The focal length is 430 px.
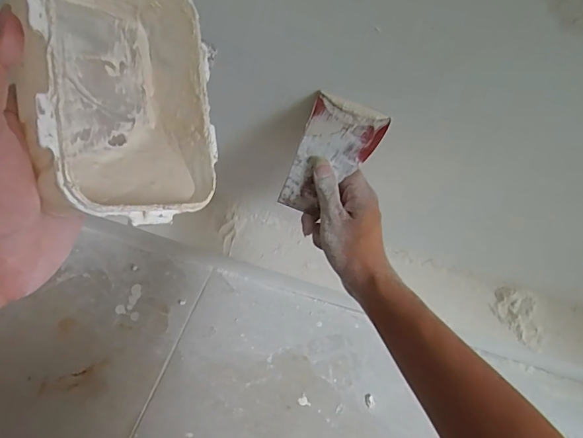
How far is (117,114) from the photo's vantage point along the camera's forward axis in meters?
0.264

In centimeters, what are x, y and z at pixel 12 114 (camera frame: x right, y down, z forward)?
(-13.6, -5.1, 20.8)

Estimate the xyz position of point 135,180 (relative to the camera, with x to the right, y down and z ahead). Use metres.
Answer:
(-0.093, -0.023, 0.254)

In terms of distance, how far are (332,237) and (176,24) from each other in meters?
0.226

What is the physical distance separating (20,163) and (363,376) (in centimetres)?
55.0

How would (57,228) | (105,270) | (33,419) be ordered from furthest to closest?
1. (105,270)
2. (33,419)
3. (57,228)

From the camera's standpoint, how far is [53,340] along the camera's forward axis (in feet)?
2.039

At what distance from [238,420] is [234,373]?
0.062 meters

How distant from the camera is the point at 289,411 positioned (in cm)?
59.7

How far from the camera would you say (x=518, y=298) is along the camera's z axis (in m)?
0.598

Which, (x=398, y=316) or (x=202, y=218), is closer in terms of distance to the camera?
(x=398, y=316)

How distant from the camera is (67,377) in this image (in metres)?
0.603

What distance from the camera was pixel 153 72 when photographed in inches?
11.27

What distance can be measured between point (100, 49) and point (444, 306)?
1.774 feet

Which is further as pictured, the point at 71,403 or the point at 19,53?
the point at 71,403

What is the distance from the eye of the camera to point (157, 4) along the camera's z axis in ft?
0.874

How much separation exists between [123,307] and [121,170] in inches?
17.89

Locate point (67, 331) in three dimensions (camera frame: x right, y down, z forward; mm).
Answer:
(-330, 166, 628)

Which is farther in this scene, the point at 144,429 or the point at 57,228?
the point at 144,429

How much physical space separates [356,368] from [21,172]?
54.3cm

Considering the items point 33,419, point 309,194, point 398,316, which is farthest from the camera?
point 33,419

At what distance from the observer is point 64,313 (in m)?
0.640

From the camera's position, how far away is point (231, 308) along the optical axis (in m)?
0.654
